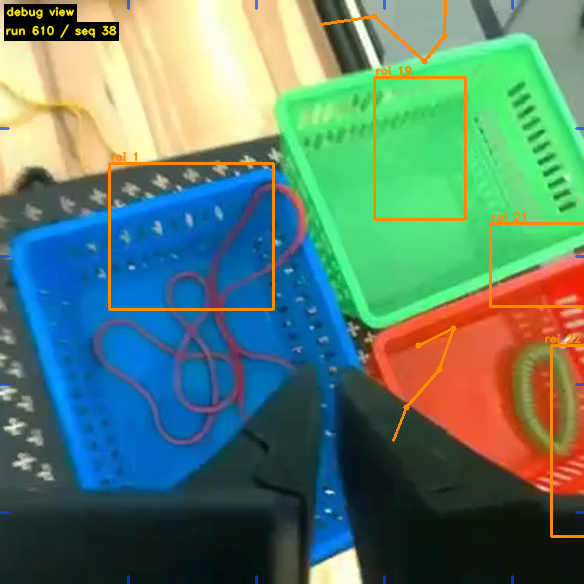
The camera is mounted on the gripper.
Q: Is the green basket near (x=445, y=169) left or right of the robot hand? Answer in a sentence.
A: To line up with the green basket near (x=445, y=169), the gripper must shift right.
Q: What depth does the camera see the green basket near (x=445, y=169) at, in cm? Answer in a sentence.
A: Relative to the camera, the green basket near (x=445, y=169) sits at a depth of 31.2 cm.
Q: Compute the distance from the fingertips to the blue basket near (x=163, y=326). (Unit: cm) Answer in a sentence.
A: The gap between the jaw tips and the blue basket near (x=163, y=326) is about 16.0 cm.
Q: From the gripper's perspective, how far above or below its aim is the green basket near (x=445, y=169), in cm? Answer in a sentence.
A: The vertical component of the green basket near (x=445, y=169)'s offset from the gripper axis, in the wrist image, is 1.6 cm up.
